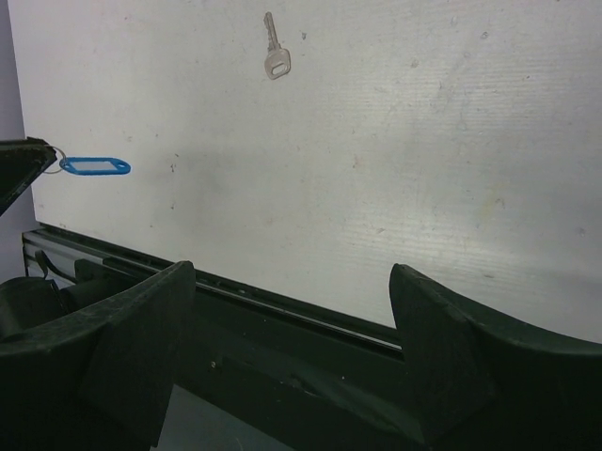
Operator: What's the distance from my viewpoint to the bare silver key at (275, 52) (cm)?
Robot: It's about 30.5 cm away.
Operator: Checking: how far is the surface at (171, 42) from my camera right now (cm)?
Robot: 37.1 cm or so.
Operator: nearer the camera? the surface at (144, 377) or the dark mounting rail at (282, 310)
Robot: The surface at (144, 377), by the look of it.
